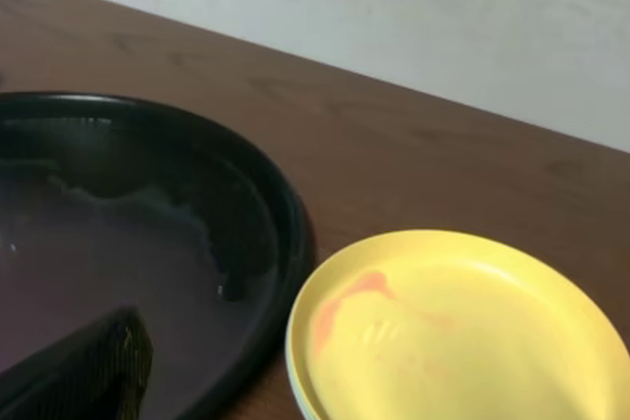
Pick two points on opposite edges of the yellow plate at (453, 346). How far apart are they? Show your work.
True size ≈ 19.0 cm
Edge pixels: (288, 336), (617, 336)
Size in pixels = 617 - 288 = 329 px
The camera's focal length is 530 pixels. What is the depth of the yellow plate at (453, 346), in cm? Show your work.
Depth = focal length · true size / size in pixels = 530 · 19.0 / 329 = 30.6 cm
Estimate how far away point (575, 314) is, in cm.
32.6
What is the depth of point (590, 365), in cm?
30.3
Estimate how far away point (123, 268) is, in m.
0.317
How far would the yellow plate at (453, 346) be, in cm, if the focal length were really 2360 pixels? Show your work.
Depth = focal length · true size / size in pixels = 2360 · 19.0 / 329 = 136.3 cm
